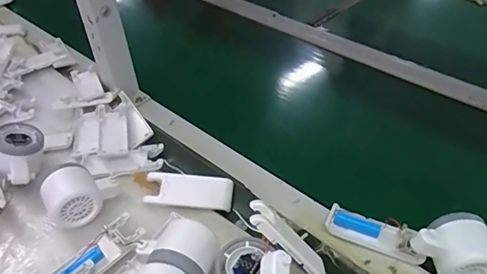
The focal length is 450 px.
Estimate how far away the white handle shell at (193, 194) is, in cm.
52.9
